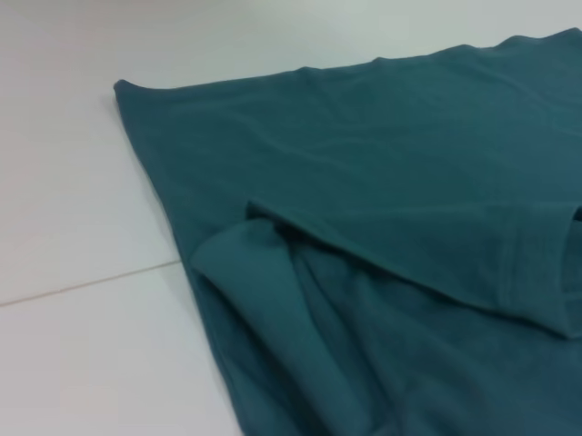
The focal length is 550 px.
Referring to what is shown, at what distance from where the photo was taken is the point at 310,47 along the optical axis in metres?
0.612

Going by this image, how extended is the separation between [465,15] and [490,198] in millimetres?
439

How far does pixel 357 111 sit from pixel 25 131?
0.273 m

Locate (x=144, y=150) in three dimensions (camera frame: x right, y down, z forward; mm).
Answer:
(-106, -54, 420)

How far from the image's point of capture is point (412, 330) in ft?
0.903

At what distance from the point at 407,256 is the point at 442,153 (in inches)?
5.39

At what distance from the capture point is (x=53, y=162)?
407mm

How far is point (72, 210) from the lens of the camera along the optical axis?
0.361 metres

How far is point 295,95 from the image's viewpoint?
504mm

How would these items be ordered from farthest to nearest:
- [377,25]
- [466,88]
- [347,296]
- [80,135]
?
[377,25], [466,88], [80,135], [347,296]

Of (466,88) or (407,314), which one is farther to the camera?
(466,88)

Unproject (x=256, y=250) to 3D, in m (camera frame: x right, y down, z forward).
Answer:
(-0.016, 0.016, 0.317)

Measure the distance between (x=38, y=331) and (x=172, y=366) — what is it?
72mm

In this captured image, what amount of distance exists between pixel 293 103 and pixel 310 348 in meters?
0.281

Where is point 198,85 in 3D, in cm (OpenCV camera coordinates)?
(-8.0, -12.6, 51.5)

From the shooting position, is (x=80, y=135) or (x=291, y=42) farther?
(x=291, y=42)

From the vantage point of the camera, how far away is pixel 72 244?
333mm

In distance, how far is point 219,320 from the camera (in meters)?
0.284

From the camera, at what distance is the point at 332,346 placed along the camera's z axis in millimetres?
267

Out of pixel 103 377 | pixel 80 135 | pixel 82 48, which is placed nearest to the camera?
pixel 103 377

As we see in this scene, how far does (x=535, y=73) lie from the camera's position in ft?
1.803

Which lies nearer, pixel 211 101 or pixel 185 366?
pixel 185 366

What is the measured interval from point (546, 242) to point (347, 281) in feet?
0.425
